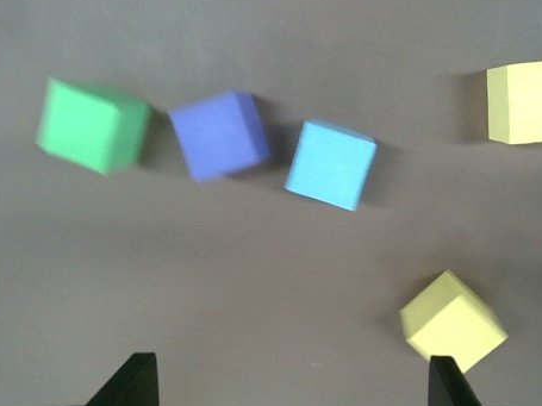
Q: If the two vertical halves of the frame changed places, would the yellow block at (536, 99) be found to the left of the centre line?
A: Yes
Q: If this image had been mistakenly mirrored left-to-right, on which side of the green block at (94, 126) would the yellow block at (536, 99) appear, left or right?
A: Left
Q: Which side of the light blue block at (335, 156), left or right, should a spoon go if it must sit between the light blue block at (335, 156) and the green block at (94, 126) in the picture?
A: Left
